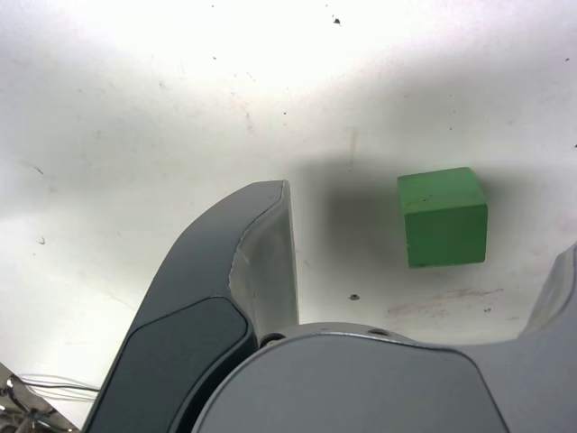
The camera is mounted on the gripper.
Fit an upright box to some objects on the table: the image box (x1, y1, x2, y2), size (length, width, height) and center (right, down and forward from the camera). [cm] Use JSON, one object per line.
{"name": "green cube", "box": [398, 168, 488, 267], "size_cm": [4.1, 4.1, 3.9], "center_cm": [8.6, -0.1, 20.3]}

